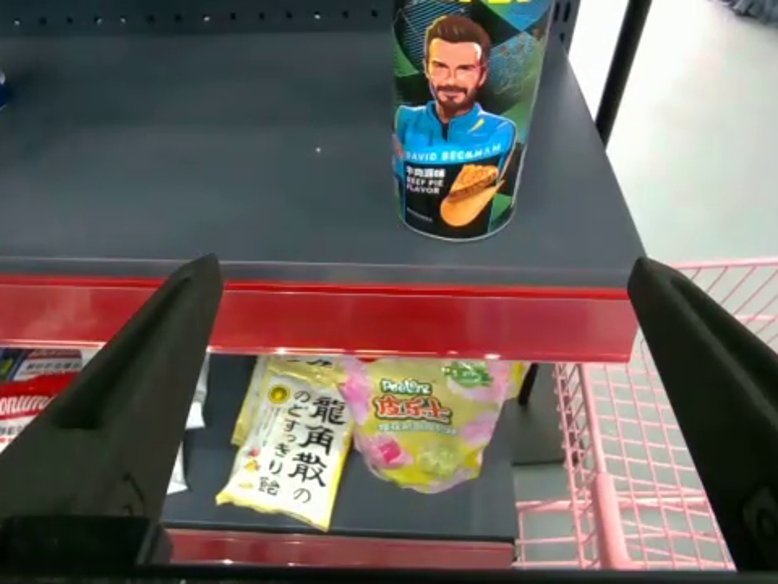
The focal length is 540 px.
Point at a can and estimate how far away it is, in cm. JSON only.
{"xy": [469, 41], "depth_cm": 20.2}
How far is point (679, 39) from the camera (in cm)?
241.1
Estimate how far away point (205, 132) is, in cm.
36.8
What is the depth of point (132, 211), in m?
0.309
